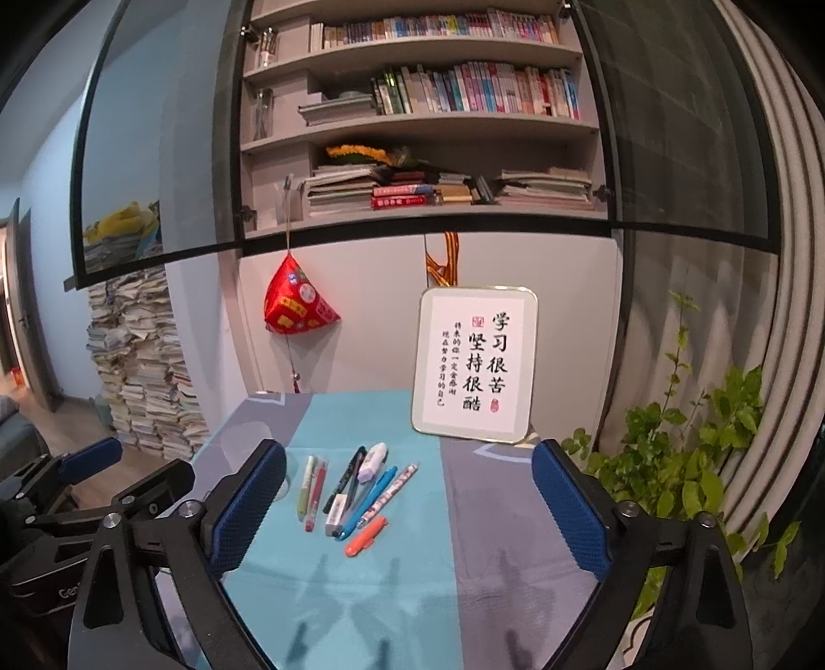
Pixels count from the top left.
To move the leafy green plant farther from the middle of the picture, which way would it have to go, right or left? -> Right
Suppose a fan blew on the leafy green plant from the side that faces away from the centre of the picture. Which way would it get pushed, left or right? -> Left
